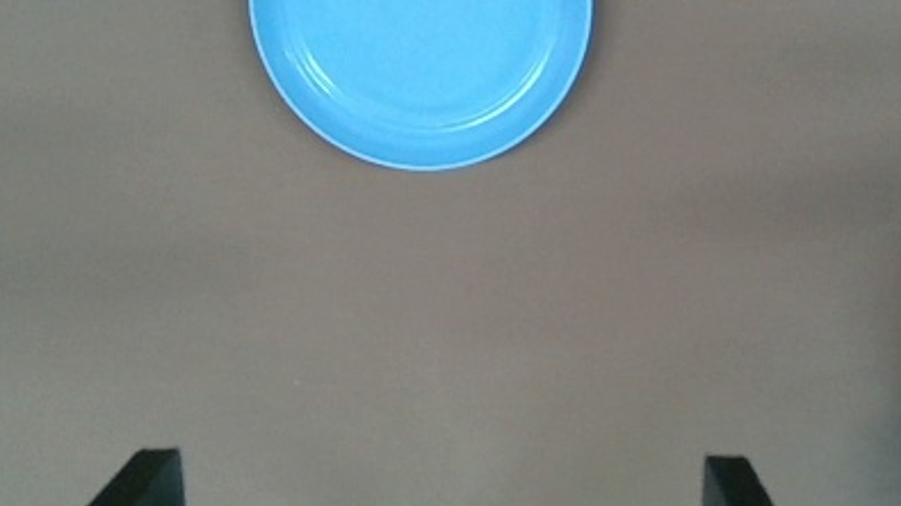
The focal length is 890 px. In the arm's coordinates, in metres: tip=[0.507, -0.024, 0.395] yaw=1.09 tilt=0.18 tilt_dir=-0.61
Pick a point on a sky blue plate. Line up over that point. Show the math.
Sky blue plate: pixel (418, 1)
Where the gripper would land: (498, 66)
Gap right in the image ≈ -0.048 m
Gap up in the image ≈ 0.039 m
Image right, in the arm's axes = (cos(yaw), sin(yaw)) = (cos(1.09), sin(1.09)) = (0.462, 0.887)
Image up, in the arm's axes = (-sin(yaw), cos(yaw)) = (-0.887, 0.462)
Move = gap right × image right + gap up × image up = -0.048 × (0.462, 0.887) + 0.039 × (-0.887, 0.462) = (-0.057, -0.025) m
Goal = tip + move = (0.507, -0.024) + (-0.057, -0.025) = (0.450, -0.049) m
Length of the move = √((-0.057)² + (-0.025)²) = 0.062 m
Lined up already (within 0.02 m)? 0.062 ≥ 0.02, so no
